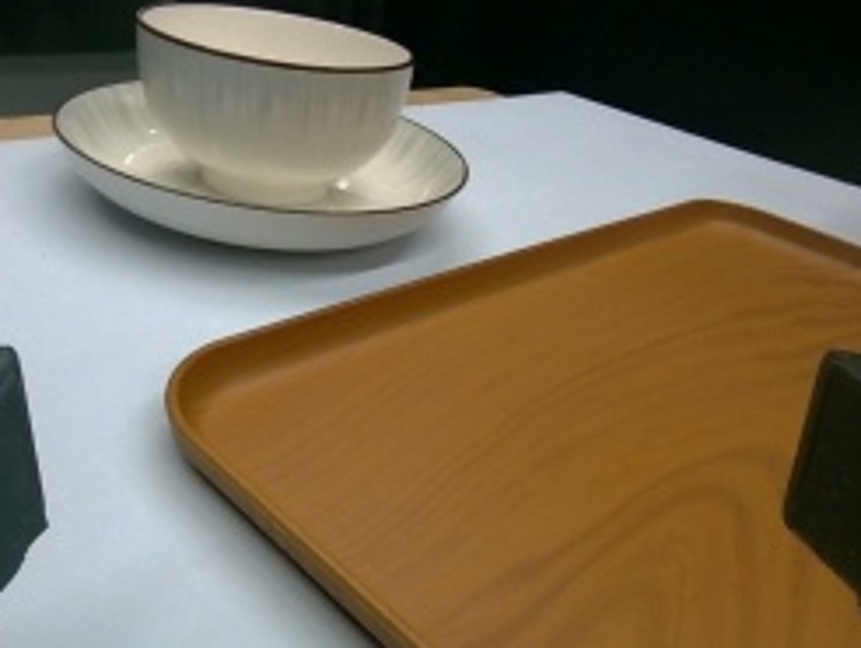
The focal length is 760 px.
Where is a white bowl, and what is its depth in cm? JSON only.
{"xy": [274, 85], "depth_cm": 27.2}
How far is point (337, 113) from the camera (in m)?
0.29
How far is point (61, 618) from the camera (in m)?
0.15
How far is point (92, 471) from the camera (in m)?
0.19
